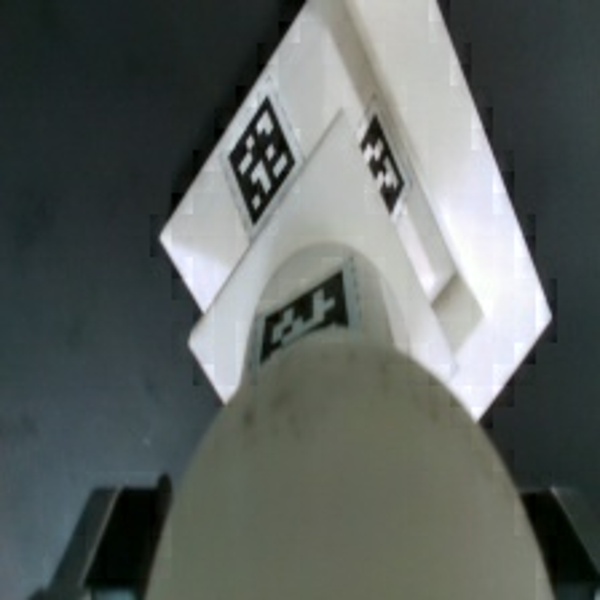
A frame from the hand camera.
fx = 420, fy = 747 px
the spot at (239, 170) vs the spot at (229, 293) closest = The spot at (229, 293)
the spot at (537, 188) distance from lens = 0.18 m
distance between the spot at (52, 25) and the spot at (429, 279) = 0.15 m
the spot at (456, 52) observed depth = 0.17 m
